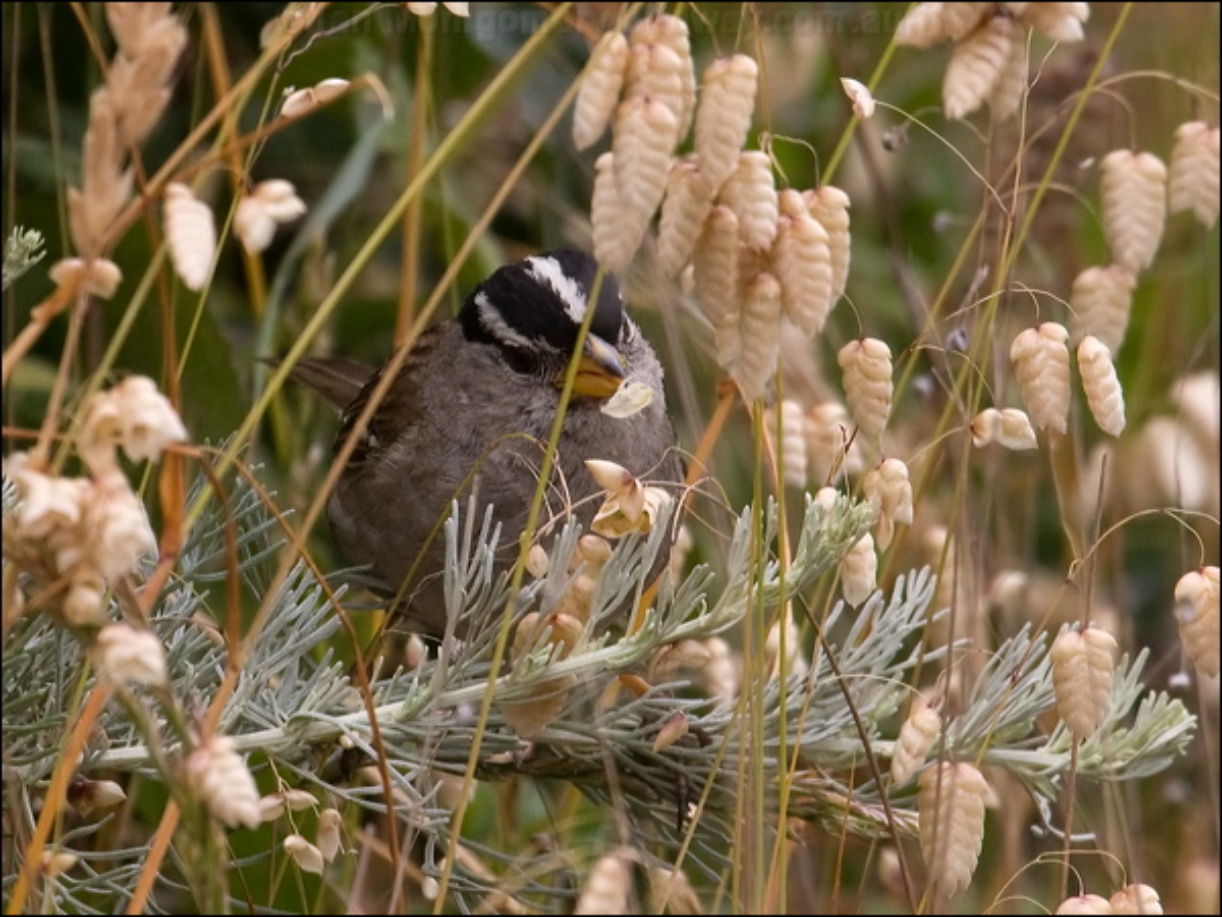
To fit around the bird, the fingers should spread 2.8 inches.
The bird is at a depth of 22.9 inches.
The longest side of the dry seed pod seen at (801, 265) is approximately 0.8 inches.
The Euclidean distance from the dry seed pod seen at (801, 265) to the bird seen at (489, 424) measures 7.7 inches.
